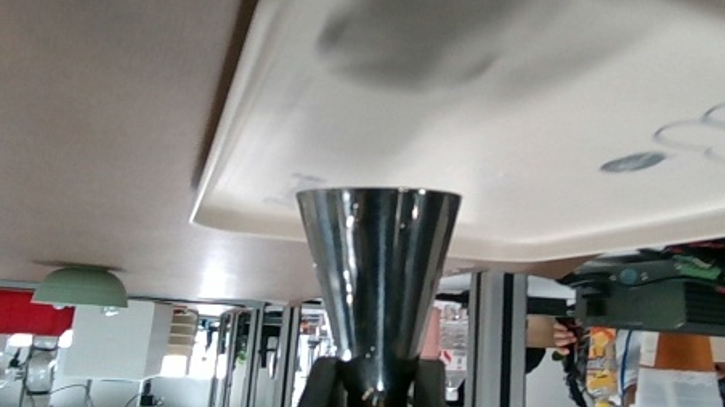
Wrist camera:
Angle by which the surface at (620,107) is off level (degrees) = 1
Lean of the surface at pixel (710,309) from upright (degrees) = 15
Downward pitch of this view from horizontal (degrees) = 12
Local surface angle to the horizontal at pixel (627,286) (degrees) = 84
